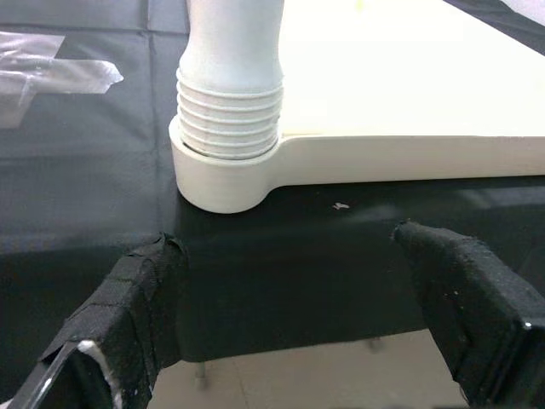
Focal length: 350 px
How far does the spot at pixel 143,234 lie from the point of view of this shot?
7 inches
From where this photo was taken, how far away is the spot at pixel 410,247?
4 inches
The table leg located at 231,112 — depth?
6 inches
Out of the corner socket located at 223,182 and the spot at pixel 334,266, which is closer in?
the corner socket located at 223,182
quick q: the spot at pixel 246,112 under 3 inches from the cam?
no
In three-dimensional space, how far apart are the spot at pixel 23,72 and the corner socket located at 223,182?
8 inches
